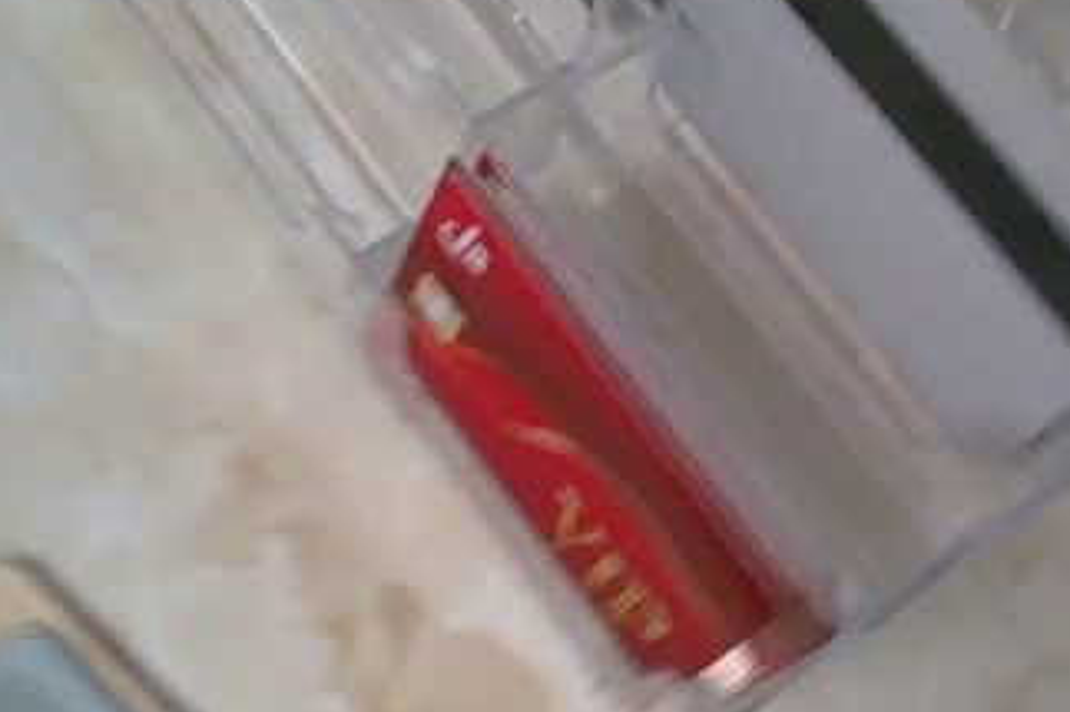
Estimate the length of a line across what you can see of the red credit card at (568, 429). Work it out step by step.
Physical size ≈ 9.0 cm
Edge pixels: (422, 221), (745, 682)
Size in pixels = √((745 − 422)² + (682 − 221)²) = 563 px
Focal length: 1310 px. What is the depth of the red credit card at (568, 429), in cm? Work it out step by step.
Distance = focal length × physical size ÷ size in pixels = 1310 × 9.0 ÷ 563 = 20.9 cm
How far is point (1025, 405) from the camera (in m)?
0.190
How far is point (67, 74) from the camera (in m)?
0.250
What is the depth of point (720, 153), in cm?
21.2
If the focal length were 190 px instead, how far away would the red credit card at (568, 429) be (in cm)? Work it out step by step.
Distance = focal length × physical size ÷ size in pixels = 190 × 9.0 ÷ 563 = 3.0 cm
